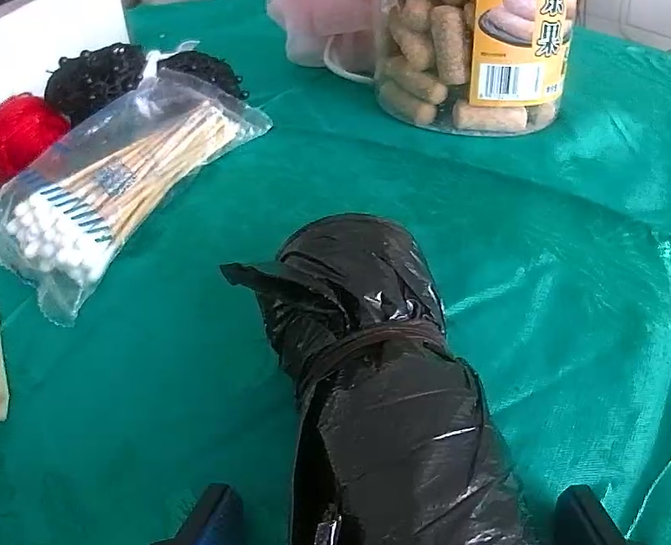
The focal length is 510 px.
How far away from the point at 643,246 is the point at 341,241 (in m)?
0.12

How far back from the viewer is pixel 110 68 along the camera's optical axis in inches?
8.97

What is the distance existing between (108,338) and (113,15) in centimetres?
37.0

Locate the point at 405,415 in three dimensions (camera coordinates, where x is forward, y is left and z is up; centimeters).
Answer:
(8.7, -1.2, -2.5)

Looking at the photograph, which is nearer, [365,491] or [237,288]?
[365,491]

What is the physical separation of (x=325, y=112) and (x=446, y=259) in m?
0.14

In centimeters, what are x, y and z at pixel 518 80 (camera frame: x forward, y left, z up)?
(21.3, -8.0, 9.1)

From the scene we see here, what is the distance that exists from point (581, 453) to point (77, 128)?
0.23 metres

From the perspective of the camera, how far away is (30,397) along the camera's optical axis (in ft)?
0.47

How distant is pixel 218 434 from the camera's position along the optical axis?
0.419ft

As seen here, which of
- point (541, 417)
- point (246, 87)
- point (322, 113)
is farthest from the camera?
point (246, 87)

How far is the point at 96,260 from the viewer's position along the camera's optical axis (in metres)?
0.17

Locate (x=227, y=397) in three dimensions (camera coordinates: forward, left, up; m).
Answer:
(0.136, 0.030, -0.034)

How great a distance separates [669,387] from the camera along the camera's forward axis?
4.78 inches

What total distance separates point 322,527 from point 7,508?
0.10m

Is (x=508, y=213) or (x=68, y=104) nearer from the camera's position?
(x=508, y=213)

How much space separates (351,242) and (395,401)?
0.161 feet

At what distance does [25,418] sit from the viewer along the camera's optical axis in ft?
0.45

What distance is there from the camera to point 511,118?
226mm

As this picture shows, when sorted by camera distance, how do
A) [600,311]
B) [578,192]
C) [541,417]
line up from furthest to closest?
[578,192], [600,311], [541,417]

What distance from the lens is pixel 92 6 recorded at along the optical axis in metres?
0.37

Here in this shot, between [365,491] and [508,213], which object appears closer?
[365,491]

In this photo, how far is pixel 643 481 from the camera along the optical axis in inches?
4.02
